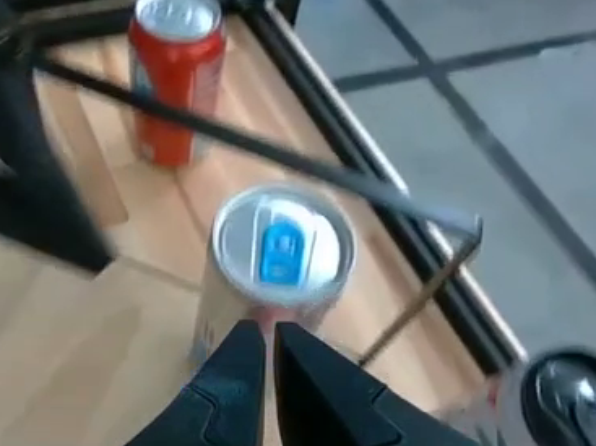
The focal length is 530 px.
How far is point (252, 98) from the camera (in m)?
0.481
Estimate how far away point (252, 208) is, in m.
0.193
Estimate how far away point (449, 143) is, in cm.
168.9
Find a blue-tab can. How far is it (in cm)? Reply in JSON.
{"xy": [281, 248], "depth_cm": 18.6}
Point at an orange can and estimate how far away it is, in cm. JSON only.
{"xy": [176, 33], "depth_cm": 33.2}
